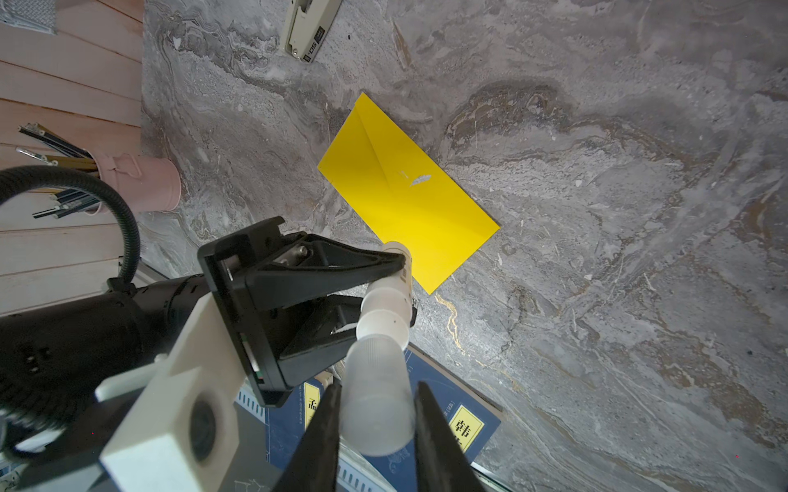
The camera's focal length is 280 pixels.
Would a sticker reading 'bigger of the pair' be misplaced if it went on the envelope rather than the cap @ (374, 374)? no
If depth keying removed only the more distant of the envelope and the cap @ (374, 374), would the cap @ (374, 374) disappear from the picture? no
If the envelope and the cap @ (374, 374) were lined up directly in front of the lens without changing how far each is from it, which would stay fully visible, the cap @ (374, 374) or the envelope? the cap
